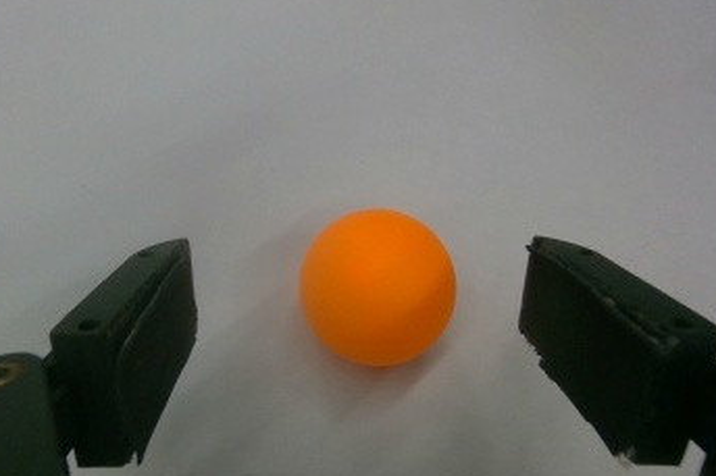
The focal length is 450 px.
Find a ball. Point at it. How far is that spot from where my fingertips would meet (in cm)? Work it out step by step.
Where the fingertips would meet: at (353, 267), depth ≈ 11.4 cm
Ball: at (377, 287), depth ≈ 10.1 cm
Ahead = object depth - fingertip depth = 10.1 - 11.4 = -1.3 cm
Right of the fingertips ≈ 0.5 cm
Down from the fingertips ≈ 0.4 cm
Straight-line distance = sqrt(ahead^2 + right^2 + down^2) = sqrt((-1.3)^2 + 0.5^2 + 0.4^2) = 1.4 cm
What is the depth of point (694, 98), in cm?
20.5
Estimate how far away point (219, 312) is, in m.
0.13
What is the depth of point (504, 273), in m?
0.15
